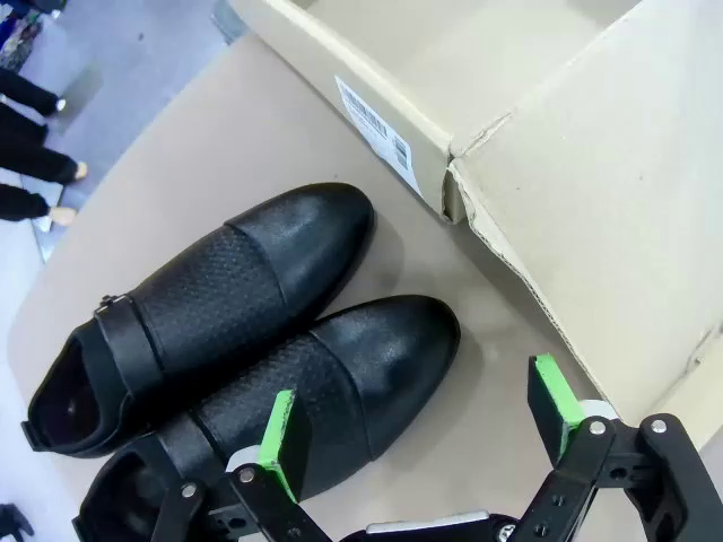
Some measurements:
**The spot at [494, 348] is how far from the camera?**
233mm.

**The spot at [84, 220] is how far from the camera?**
302mm.

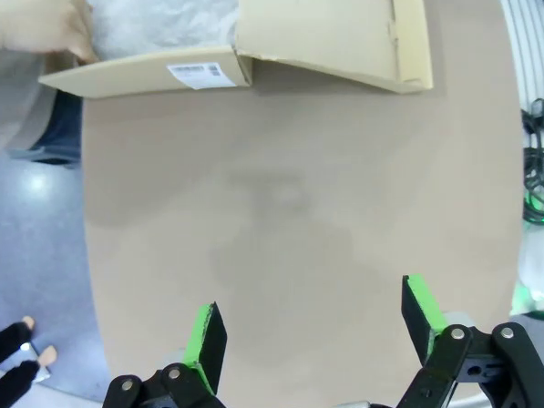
**The spot at [141, 132] is how far from the camera?**
383mm.

**The spot at [458, 152] is how far from the camera?**
362mm.

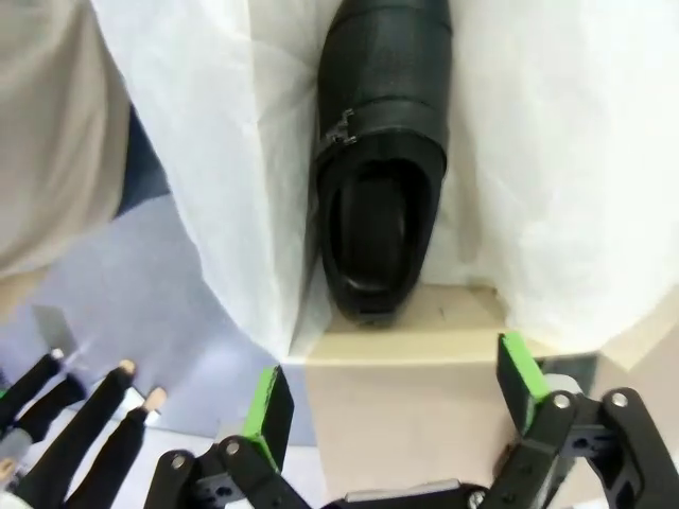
**The spot at [404, 349] is how far from the camera?**
240mm.

**The spot at [387, 346] is how far from the camera?**
244mm.

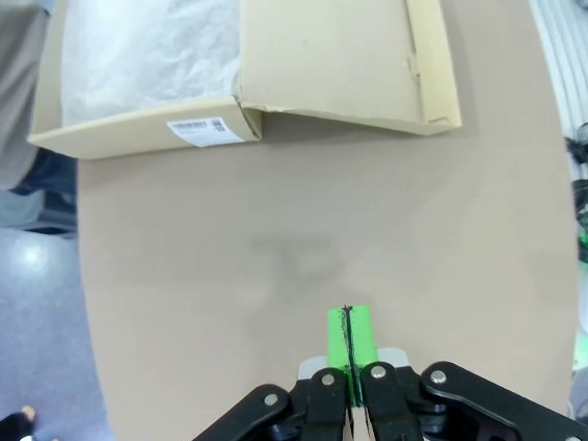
**The spot at [478, 172] is how far from the camera?**
377mm.

**The spot at [483, 177] is how far from the camera?**
376mm.

